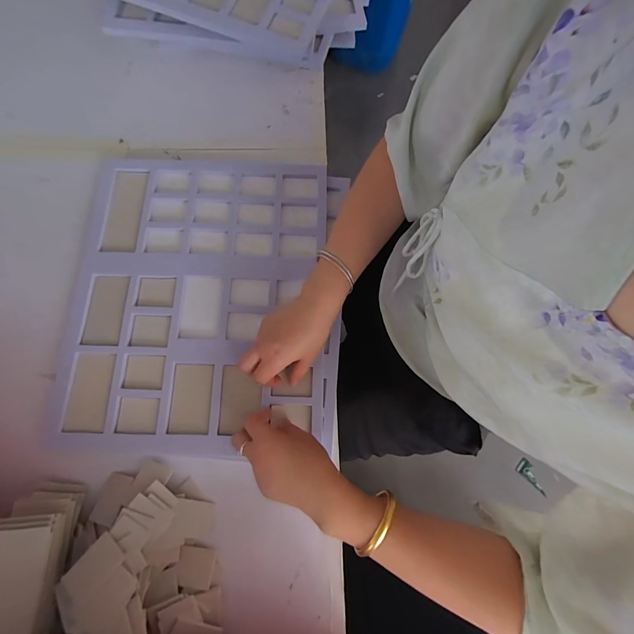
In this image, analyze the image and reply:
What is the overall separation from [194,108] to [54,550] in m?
0.750

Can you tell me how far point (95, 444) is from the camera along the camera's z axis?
0.406m

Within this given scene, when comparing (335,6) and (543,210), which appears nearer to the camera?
(543,210)

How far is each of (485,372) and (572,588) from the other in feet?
0.530

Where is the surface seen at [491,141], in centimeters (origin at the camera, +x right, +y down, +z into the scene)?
(10.5, -10.5, 19.4)

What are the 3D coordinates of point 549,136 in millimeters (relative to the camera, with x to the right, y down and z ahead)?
(124, -96, 172)

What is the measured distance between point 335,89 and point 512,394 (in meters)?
1.633

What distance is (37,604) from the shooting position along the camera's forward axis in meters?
0.320

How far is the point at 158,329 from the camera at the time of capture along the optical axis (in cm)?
44.0

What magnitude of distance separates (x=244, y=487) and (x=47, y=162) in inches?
22.69

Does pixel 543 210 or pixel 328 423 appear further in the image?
pixel 328 423

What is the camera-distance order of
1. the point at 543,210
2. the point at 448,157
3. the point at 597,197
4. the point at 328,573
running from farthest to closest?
the point at 328,573, the point at 448,157, the point at 543,210, the point at 597,197

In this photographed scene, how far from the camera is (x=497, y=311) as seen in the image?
0.225 meters

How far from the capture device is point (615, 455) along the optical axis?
0.574 feet

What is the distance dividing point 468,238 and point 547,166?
0.196 ft

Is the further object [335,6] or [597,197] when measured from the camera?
[335,6]

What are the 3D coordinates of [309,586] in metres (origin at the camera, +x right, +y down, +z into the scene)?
(-0.009, 0.326, 0.389)

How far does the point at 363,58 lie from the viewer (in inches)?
54.65

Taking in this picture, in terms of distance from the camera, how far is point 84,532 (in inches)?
14.96

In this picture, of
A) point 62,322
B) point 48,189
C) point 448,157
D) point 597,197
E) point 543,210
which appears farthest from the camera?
point 48,189

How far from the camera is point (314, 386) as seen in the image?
437 millimetres

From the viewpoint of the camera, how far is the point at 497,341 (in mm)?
228

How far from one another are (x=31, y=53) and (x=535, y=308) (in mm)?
1131
